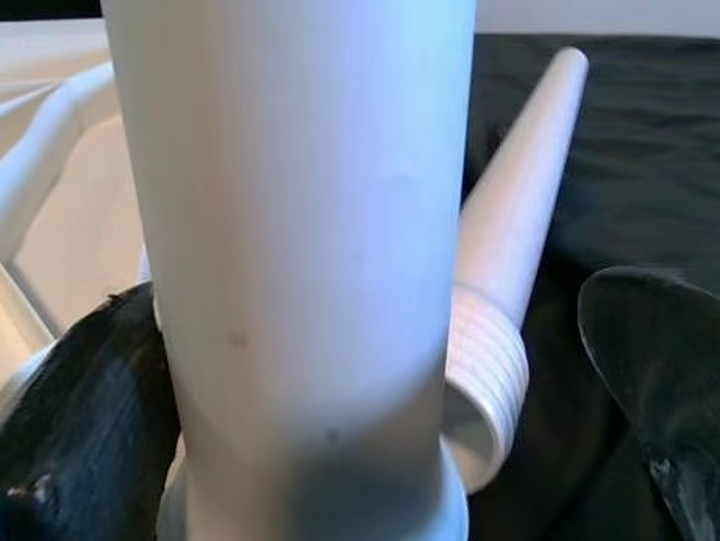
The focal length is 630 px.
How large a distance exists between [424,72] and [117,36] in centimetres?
3.0

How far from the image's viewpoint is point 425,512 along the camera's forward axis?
0.084 metres

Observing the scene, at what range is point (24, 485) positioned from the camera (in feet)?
0.188

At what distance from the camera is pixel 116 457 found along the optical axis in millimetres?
66

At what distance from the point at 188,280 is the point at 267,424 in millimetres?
18

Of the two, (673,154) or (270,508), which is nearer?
(270,508)

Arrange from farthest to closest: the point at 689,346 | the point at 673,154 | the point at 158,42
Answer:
1. the point at 673,154
2. the point at 689,346
3. the point at 158,42

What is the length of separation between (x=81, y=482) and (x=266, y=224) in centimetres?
3.1

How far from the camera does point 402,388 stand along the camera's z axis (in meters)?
0.071

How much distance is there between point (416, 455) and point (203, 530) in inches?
1.20

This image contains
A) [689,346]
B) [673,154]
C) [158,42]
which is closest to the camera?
[158,42]

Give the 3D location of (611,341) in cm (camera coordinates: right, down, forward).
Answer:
(3.7, 1.0, 9.3)

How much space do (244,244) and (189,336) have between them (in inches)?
0.59

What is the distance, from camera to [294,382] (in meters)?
0.067

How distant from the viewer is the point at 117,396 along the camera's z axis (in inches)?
2.65

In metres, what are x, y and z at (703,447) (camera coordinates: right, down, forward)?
(0.039, 0.020, 0.072)

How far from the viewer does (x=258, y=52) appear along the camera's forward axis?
2.08 inches

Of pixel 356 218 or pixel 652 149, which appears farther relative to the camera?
pixel 652 149

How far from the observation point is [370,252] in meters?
0.062

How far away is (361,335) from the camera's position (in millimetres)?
65

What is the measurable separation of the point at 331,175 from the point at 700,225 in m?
0.289

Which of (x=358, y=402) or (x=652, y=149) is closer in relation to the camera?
(x=358, y=402)

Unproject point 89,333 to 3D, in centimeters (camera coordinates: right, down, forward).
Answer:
(-3.2, 0.7, 7.3)
